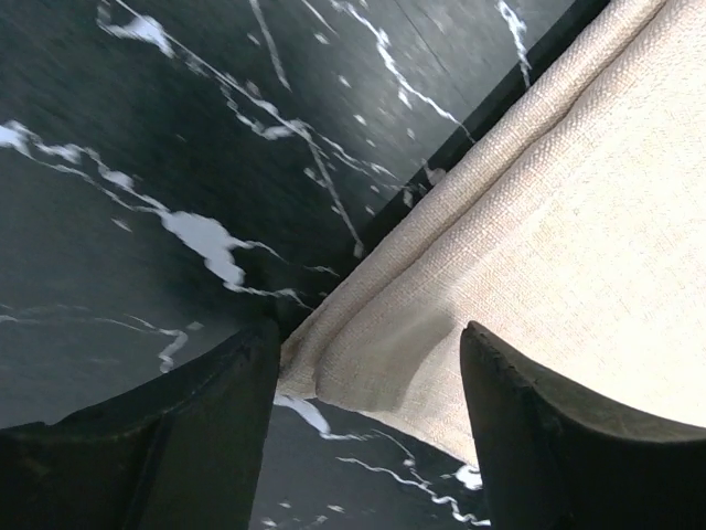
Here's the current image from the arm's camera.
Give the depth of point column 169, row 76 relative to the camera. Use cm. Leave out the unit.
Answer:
11
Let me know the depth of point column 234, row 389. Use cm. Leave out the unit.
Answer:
10
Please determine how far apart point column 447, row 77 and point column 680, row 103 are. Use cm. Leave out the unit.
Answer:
8
